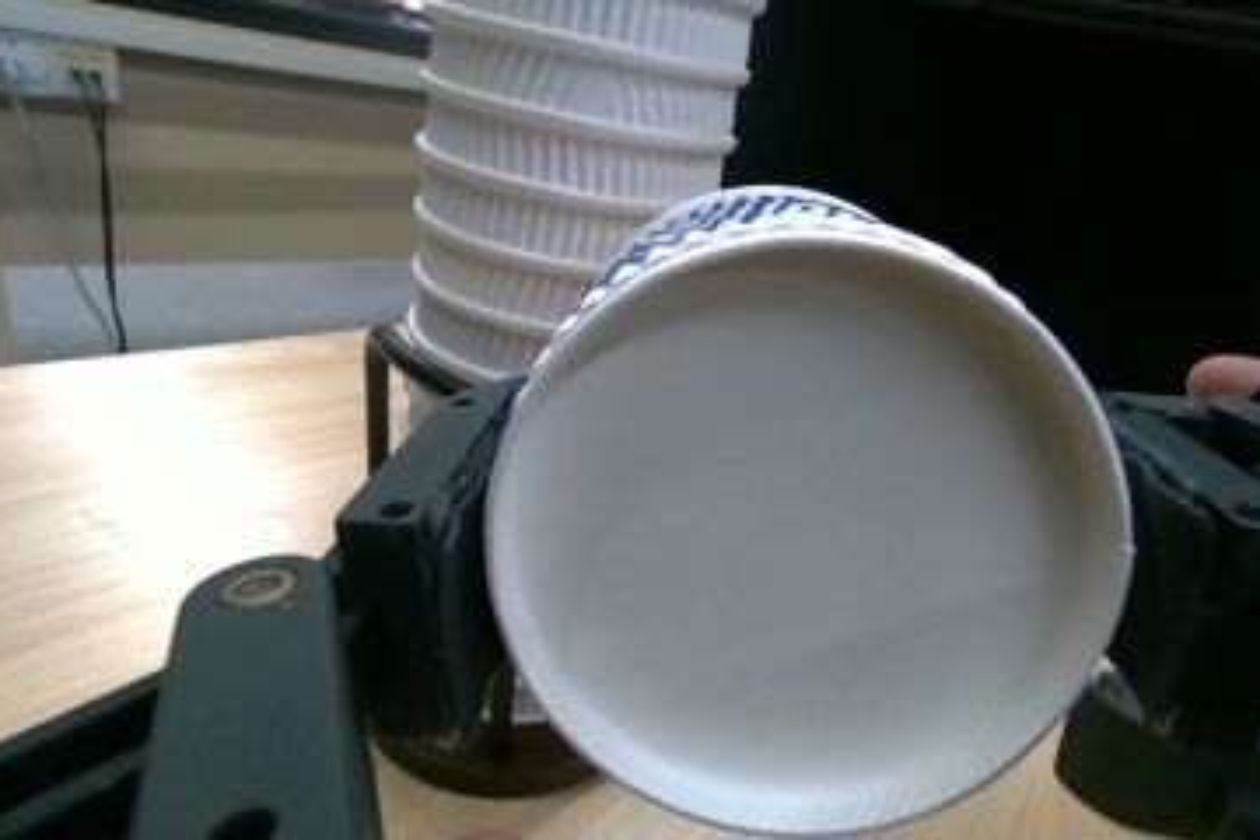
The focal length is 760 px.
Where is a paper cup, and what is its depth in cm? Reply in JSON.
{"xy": [810, 526], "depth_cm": 8.4}
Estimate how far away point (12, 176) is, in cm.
113.1
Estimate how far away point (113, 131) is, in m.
1.19
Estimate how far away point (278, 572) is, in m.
0.07
